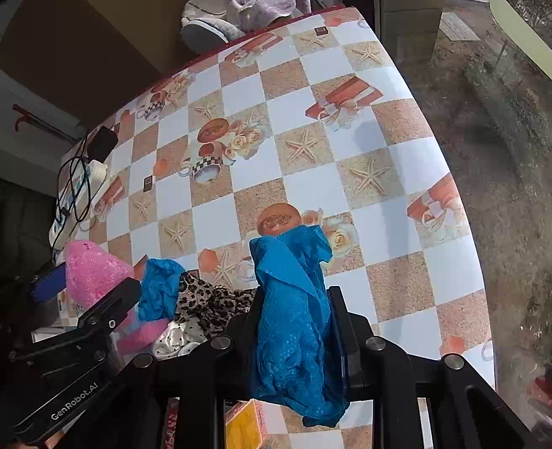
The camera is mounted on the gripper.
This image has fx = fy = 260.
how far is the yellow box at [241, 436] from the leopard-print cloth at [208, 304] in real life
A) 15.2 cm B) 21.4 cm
A
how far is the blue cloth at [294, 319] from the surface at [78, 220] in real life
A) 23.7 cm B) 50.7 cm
B
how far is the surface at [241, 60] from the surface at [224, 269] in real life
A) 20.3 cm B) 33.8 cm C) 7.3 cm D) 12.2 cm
B
